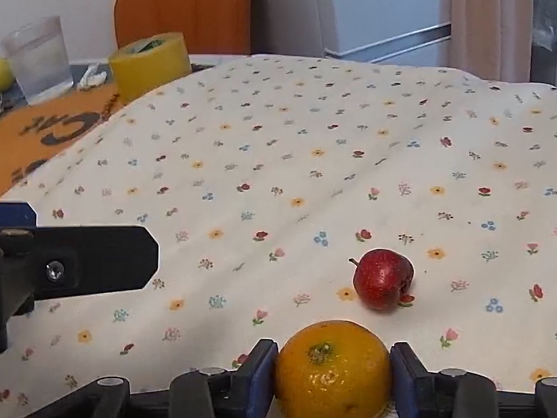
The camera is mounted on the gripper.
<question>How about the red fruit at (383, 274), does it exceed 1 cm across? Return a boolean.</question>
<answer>True</answer>
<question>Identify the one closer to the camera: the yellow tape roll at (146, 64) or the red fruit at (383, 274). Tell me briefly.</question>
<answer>The closer one is the red fruit.</answer>
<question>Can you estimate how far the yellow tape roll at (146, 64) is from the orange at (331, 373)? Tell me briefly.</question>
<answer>Roughly 38.3 cm in a straight line.</answer>
